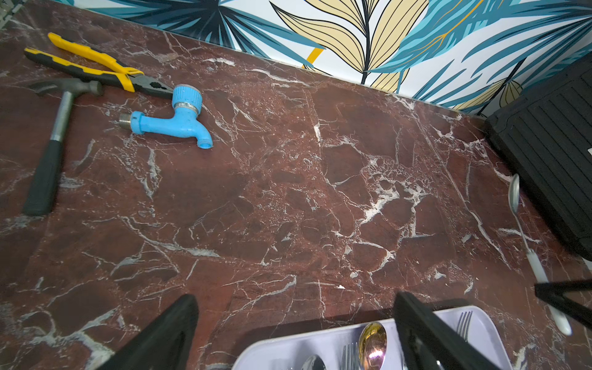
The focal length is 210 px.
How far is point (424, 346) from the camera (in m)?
0.076
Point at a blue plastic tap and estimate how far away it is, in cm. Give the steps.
Pixel: (174, 124)
Endpoints: (170, 136), (182, 84)
Size in pixels = √((182 - 170)² + (136 - 84)²) = 53 px
Actual size ≈ 6.9 cm
Distance from the camera = focal length × actual size / size in pixels = 210 × 6.9 / 53 = 27.3 cm
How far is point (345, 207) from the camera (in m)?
0.333
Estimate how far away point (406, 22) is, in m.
0.426
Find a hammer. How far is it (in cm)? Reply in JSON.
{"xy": [52, 143], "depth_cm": 23.2}
